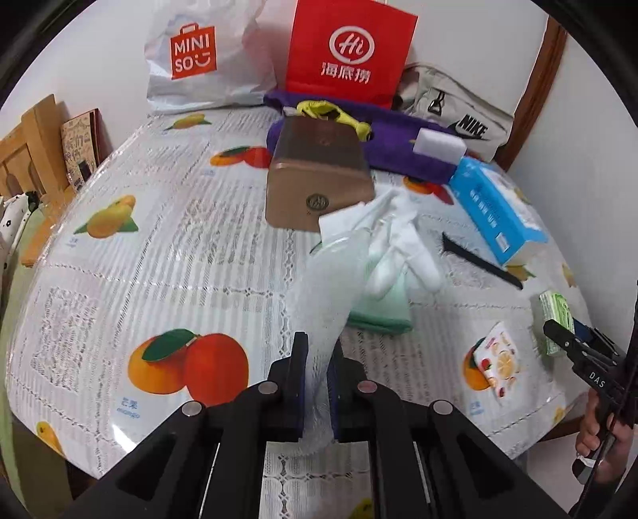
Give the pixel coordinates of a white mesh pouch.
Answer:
[319,304]

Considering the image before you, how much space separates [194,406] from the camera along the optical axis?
0.06 m

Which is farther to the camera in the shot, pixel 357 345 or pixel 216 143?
pixel 216 143

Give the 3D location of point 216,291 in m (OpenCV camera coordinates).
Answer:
(-0.069, 0.010, 0.162)

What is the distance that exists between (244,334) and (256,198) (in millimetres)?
133

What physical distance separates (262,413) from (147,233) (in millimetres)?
189

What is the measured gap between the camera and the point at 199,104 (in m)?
0.33

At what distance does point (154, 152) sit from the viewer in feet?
0.82

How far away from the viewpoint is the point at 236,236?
19.1 cm

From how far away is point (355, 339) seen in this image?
0.16 meters

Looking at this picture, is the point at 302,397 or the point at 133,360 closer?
the point at 302,397

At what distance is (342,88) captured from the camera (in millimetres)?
378

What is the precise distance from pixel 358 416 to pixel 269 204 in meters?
0.16

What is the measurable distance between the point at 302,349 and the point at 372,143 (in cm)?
26.4

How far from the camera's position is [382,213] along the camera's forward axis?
174 mm

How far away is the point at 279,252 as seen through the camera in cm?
19.0

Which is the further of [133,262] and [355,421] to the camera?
[133,262]

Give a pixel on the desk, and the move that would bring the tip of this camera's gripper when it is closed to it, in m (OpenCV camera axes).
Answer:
(168, 256), offset (-0.116, -0.051, 0.039)

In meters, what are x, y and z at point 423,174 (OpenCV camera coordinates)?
(0.150, -0.143, 0.297)
